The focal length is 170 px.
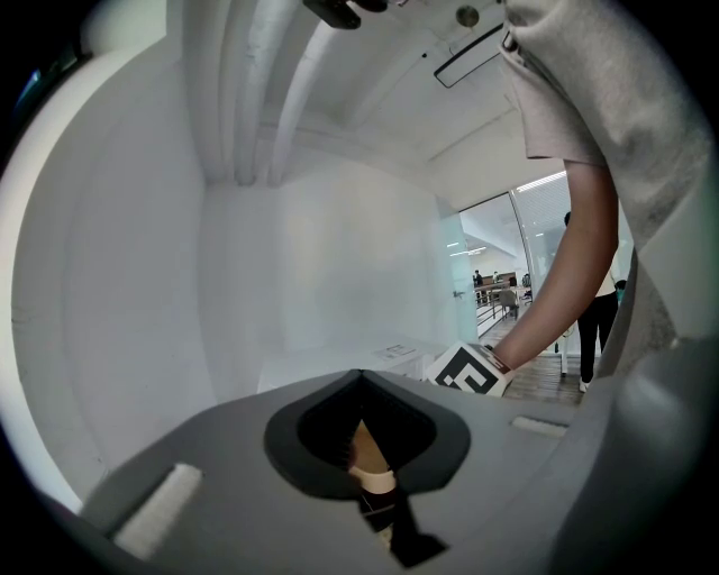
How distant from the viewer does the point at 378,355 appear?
1.296 ft

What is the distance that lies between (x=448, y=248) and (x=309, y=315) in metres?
1.850

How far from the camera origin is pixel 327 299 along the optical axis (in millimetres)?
1193

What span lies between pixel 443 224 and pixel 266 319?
7.302 feet

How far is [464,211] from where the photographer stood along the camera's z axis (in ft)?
7.989

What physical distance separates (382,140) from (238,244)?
6.457 feet

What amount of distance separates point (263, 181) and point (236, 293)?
836 millimetres

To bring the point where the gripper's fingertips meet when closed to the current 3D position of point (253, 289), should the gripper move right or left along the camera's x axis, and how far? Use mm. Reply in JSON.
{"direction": "left", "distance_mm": 681}

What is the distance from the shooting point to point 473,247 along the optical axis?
134.85 inches

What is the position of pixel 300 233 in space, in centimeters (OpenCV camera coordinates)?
(-42.5, -38.3, 114.9)

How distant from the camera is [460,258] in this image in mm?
2110

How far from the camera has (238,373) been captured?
86.1cm

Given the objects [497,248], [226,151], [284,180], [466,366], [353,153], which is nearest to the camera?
[466,366]

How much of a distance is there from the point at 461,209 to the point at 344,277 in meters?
2.176

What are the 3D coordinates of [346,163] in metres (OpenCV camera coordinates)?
(-0.126, -1.175, 1.408)

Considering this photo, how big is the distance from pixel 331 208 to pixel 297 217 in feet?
0.977

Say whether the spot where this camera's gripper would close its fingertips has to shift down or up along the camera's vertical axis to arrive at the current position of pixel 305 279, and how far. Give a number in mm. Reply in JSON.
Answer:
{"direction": "up", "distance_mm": 103}

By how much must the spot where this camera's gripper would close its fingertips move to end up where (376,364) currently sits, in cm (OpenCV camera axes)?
(2.8, 11.3, 23.0)

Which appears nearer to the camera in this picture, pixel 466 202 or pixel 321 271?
pixel 321 271

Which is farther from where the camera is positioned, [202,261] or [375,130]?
[375,130]

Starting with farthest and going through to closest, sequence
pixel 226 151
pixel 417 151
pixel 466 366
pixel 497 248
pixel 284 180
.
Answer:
1. pixel 497 248
2. pixel 417 151
3. pixel 284 180
4. pixel 226 151
5. pixel 466 366

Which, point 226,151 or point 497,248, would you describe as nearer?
point 226,151

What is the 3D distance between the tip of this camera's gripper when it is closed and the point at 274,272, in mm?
1102

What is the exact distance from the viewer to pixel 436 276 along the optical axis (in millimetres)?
1798

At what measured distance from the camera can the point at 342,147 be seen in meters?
1.412

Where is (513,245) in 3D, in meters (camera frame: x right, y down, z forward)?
(3.773, -1.004, 3.249)

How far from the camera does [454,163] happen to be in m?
1.848
